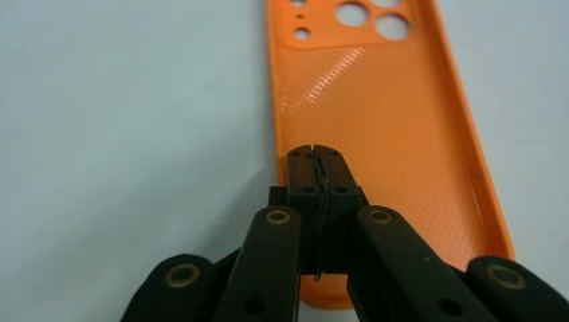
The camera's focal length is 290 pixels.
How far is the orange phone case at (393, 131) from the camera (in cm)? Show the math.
Physical size ≈ 8.1 cm
Endpoints: (277, 140), (473, 126)
Size in pixels = sqrt((473 - 277)^2 + (140 - 126)^2) = 196 px
Distance from the camera = focal length * physical size / size in pixels = 290 * 8.1 / 196 = 12.0 cm
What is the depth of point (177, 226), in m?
0.110
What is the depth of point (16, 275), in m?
0.106
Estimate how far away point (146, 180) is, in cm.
11.7
